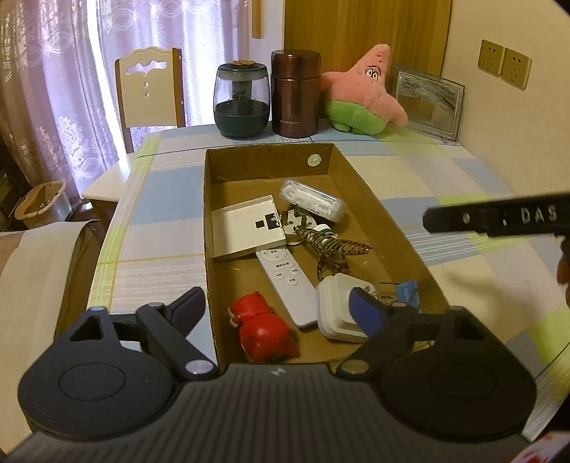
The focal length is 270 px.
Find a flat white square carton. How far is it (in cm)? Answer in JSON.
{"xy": [246, 228], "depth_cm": 33.5}
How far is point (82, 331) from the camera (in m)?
0.069
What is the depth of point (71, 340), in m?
0.062
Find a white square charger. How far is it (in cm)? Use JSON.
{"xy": [337, 313], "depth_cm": 21.9}
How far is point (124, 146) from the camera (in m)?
1.223
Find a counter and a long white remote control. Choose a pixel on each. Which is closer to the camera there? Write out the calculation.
Counter: pixel (445, 178), depth: about 46.9 cm
Long white remote control: pixel (285, 281), depth: about 27.3 cm
Depths: 27.3 < 46.9
Answer: long white remote control
